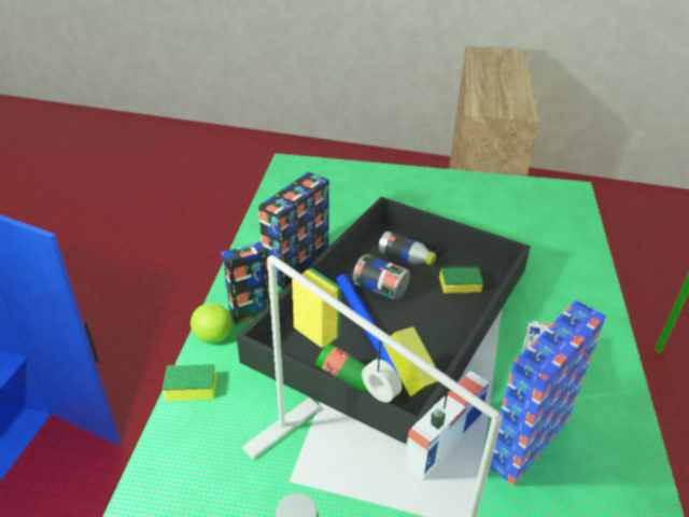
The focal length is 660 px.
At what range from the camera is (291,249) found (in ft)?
4.807

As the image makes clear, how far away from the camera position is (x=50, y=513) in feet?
6.612

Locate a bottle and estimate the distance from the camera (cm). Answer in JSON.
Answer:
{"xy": [406, 249], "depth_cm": 156.1}

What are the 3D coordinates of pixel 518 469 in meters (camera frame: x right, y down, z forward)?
(0.290, 0.351, 1.091)

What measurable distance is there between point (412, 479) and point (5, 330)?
4.980 feet

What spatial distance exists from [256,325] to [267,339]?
0.236 ft

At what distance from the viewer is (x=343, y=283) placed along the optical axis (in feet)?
4.890

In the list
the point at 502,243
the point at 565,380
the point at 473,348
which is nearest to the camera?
the point at 565,380

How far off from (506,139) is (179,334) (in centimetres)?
150.6

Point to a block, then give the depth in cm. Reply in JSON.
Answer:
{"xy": [406, 367], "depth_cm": 121.2}

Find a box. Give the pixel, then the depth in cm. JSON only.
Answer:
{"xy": [455, 429], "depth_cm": 114.2}

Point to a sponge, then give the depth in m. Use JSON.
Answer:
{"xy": [190, 382], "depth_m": 1.242}

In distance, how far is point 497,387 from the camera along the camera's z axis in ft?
4.245

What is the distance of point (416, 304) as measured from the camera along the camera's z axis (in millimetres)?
1476

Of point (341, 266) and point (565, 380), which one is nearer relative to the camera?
point (565, 380)

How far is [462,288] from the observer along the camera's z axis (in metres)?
1.500

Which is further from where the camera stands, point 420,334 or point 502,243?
point 502,243

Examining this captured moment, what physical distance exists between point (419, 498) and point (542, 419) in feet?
0.801

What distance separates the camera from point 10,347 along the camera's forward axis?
2116mm

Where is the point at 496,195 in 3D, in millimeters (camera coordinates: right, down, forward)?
(429, -177, 1846)

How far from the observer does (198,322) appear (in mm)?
1330
